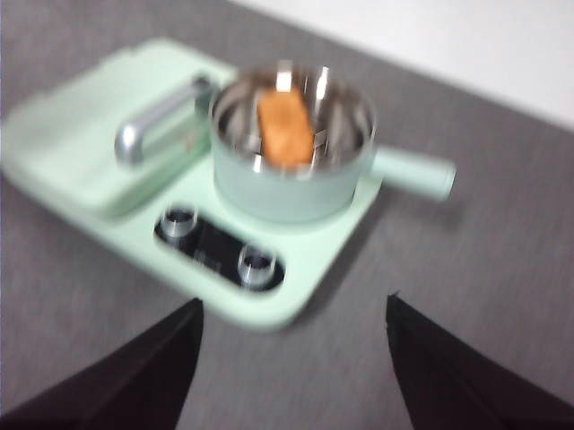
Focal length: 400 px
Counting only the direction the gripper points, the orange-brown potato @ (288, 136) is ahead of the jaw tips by 26.3 centimeters.
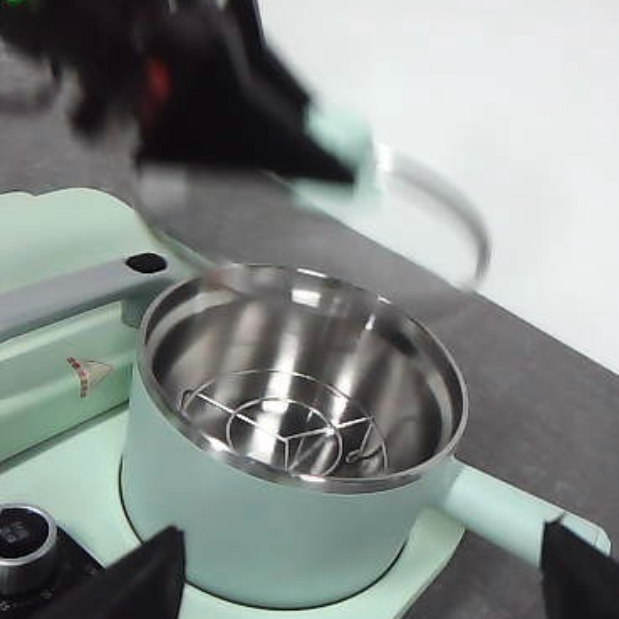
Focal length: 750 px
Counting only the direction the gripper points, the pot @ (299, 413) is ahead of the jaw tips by 26.6 centimeters.
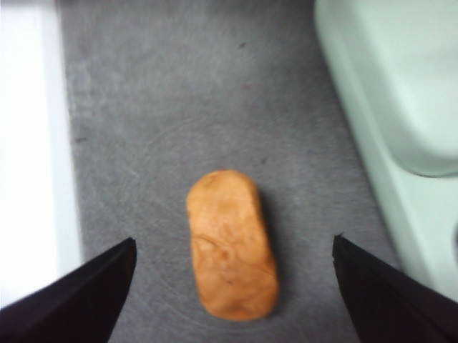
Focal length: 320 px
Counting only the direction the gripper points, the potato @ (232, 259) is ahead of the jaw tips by 5.5 centimeters.
